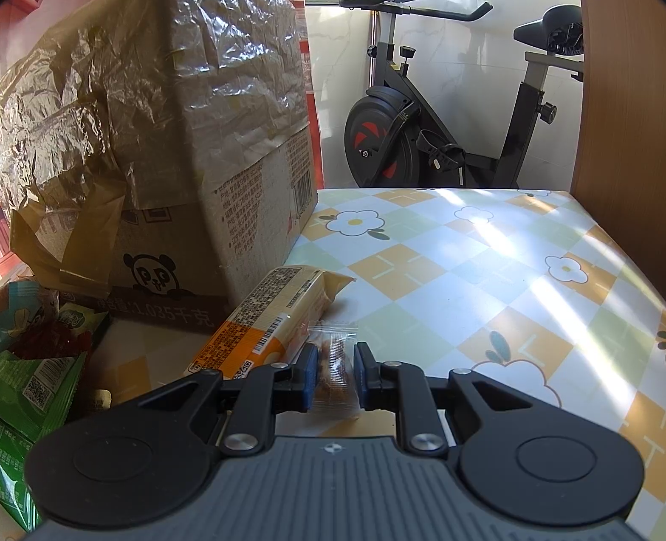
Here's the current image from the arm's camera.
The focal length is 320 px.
The range from the camera to point (x=304, y=308) is 0.173 m.
Seen from the camera, point (x=493, y=334) lies at a depth of 0.167 m.
Of point (x=415, y=69) and point (x=97, y=98), the one with the larger depth is point (x=415, y=69).
From the look of it, point (x=580, y=304) is 0.173 m from the camera.
The estimated distance from point (x=97, y=98) to point (x=481, y=220) is 0.321 m.
As the crow flies, point (x=454, y=46) to point (x=493, y=334) is 1.228 m.
The image puts point (x=454, y=46) at a depth of 0.924 m.
